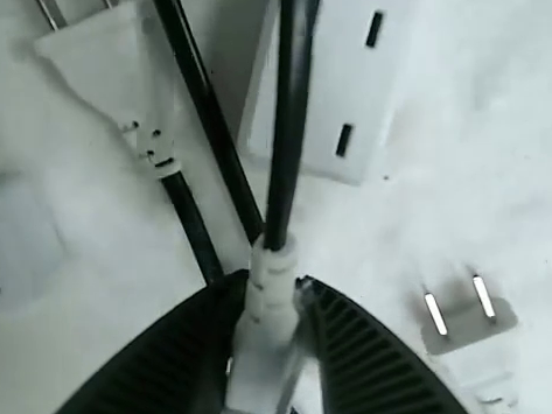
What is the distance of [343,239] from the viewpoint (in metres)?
0.14

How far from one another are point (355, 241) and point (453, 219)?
2.5 centimetres

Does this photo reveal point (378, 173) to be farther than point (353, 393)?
Yes

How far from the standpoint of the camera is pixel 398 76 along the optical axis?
0.11 meters

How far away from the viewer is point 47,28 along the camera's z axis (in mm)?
121

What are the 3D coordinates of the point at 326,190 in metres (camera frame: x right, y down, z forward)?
(0.013, -0.004, 0.133)

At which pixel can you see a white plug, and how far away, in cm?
(260,379), 11.9 cm

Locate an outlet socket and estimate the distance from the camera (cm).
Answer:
[349,49], 10.4 cm

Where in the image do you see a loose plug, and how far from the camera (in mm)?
(467, 316), 143 mm

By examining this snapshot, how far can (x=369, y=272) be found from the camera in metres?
0.14

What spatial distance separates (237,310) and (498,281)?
7.1 centimetres

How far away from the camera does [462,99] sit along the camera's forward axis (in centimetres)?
12.5

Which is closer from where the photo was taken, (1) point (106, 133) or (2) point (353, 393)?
(2) point (353, 393)

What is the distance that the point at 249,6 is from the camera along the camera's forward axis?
119 millimetres

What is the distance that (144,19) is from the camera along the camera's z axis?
11.8 centimetres

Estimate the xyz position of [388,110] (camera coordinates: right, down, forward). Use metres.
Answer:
(0.023, -0.020, 0.108)

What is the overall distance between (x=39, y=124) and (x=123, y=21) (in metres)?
0.03

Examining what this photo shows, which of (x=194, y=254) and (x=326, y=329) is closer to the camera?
(x=326, y=329)

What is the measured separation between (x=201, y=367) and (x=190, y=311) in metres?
0.02

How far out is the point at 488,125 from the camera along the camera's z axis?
0.416ft
